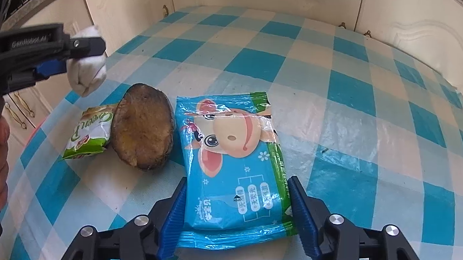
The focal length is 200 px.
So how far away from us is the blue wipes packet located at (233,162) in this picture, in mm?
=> 119mm
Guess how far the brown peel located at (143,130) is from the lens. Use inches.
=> 5.2in
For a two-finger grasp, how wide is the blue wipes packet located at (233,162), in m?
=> 0.059m
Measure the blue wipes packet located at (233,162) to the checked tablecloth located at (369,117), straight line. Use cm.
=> 14.0cm
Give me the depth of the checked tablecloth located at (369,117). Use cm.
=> 16.5cm
